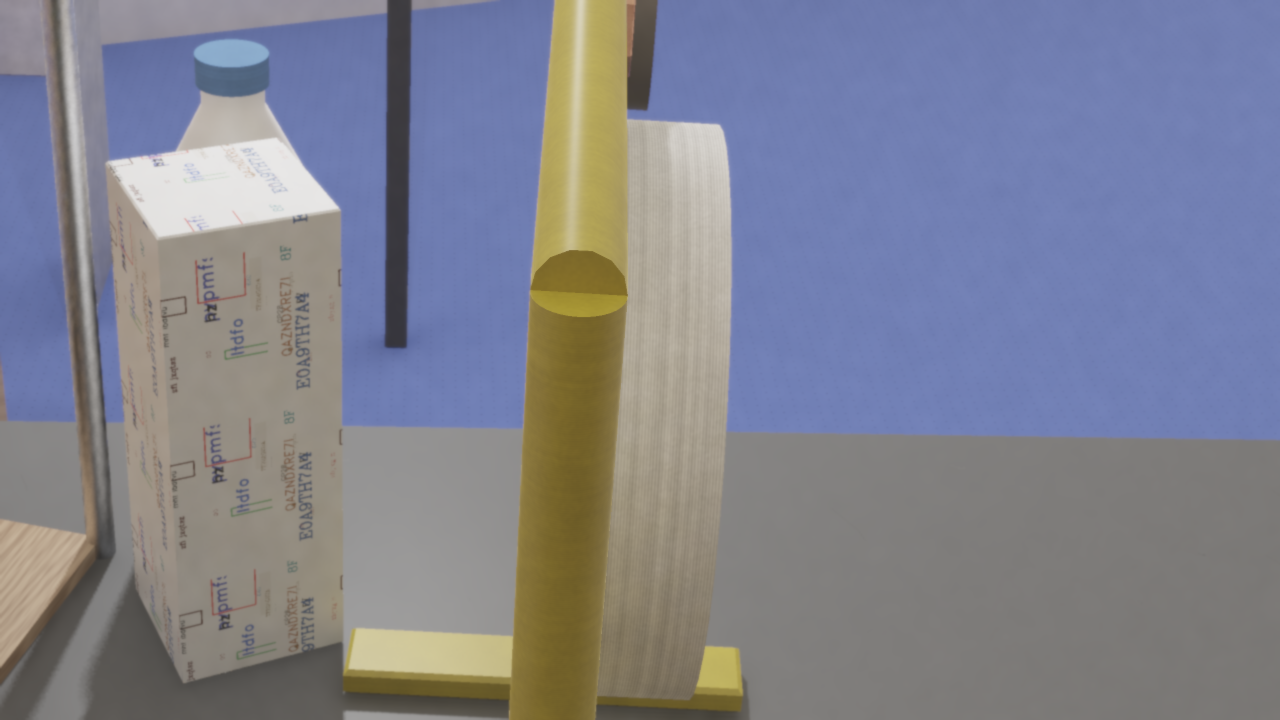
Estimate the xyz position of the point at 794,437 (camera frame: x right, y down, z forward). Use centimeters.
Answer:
(7.7, 3.9, 98.0)

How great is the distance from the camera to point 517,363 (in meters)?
2.886

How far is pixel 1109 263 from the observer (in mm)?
3309

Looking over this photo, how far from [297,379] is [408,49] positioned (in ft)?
6.474

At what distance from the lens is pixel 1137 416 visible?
288.2 centimetres

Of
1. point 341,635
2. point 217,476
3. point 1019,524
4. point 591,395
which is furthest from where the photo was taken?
point 1019,524

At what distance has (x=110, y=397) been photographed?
2.728 metres

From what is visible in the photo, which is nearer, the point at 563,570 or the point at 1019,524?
the point at 563,570

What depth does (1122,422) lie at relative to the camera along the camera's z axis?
286.4 centimetres

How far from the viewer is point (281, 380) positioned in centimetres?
74.0

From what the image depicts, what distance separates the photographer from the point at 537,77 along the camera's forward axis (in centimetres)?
383.3

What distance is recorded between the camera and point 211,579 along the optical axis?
0.769 metres

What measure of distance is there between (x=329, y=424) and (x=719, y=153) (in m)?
0.455

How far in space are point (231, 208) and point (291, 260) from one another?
28mm

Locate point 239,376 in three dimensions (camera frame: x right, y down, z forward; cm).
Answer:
(-14.9, 0.6, 73.0)

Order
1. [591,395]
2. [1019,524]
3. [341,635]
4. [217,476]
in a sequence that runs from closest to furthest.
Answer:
[591,395], [217,476], [341,635], [1019,524]

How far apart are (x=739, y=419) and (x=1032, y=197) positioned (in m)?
0.986

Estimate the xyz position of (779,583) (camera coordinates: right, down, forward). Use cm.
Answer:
(6.2, 9.9, 87.4)

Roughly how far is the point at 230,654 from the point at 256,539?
0.055 meters

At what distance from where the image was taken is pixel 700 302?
0.308 meters

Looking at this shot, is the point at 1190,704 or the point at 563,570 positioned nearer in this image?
the point at 563,570

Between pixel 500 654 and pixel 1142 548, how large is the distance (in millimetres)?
316
